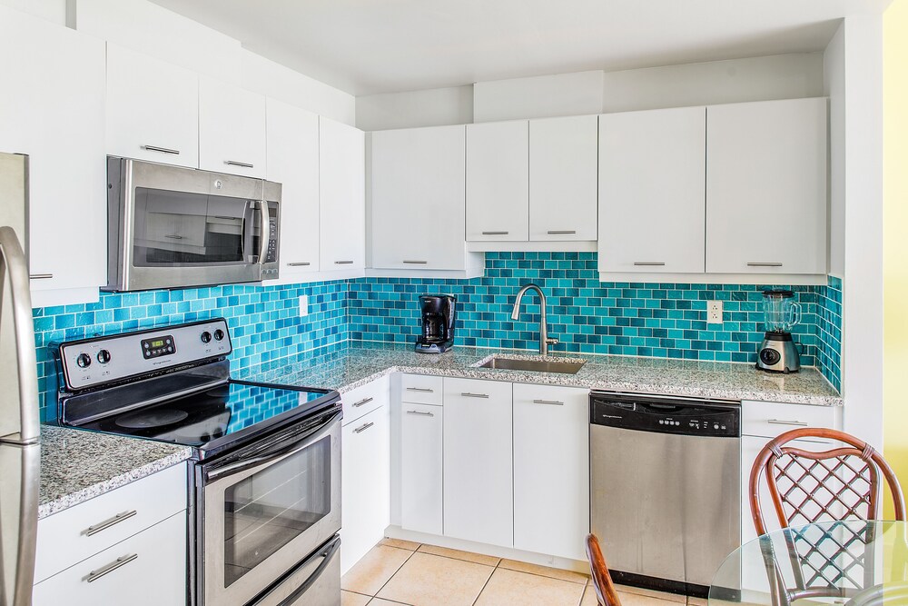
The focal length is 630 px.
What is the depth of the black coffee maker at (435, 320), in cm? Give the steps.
Endpoints: (438, 294), (433, 353)
Real size ≈ 32.3 cm
Size in the image = √((438 − 433)² + (353 − 294)²) = 59 px
Distance = focal length × real size ÷ size in the image = 630 × 32.3 ÷ 59 = 344.9 cm
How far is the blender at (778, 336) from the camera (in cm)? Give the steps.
Endpoints: (779, 290), (777, 372)
Real size ≈ 38.3 cm
Size in the image = √((779 − 777)² + (372 − 290)²) = 82 px
Distance = focal length × real size ÷ size in the image = 630 × 38.3 ÷ 82 = 294.3 cm
